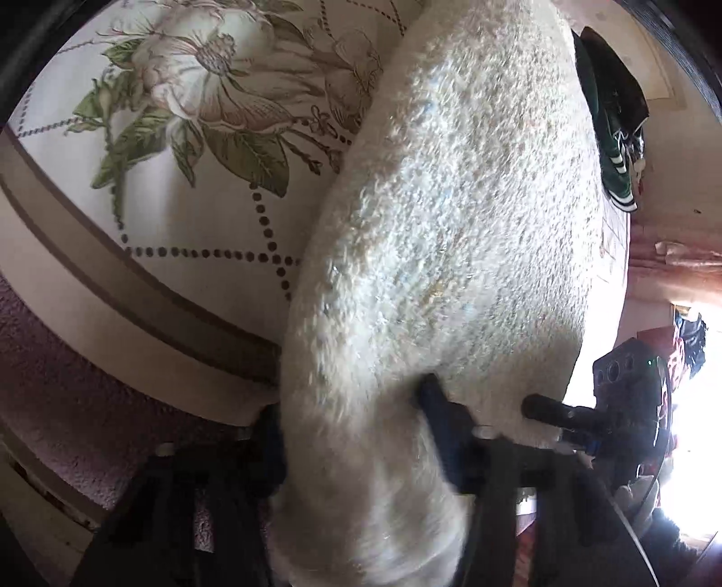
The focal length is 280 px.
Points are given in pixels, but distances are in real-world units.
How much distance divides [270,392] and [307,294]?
59 millimetres

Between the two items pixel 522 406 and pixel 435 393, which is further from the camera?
pixel 522 406

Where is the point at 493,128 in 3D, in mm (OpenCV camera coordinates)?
(59, -81, 93)

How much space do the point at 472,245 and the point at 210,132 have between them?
12.2cm

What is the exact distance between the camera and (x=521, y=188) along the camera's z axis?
10.7 centimetres

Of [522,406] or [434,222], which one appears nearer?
[434,222]

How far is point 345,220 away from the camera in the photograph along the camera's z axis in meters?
0.081

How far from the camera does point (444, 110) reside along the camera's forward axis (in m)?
0.083

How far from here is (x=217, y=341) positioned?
0.107 metres

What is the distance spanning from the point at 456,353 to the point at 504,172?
8.5 cm

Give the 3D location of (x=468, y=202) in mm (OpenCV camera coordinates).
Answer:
(43, -44, 99)

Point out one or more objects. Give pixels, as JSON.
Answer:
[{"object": "dark green garment", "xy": [614, 136]}]

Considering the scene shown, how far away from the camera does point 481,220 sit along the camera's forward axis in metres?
0.104

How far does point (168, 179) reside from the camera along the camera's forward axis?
87 millimetres

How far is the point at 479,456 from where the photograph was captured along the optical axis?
6.9 centimetres

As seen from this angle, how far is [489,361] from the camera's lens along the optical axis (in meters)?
0.133

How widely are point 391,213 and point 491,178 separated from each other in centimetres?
5.4
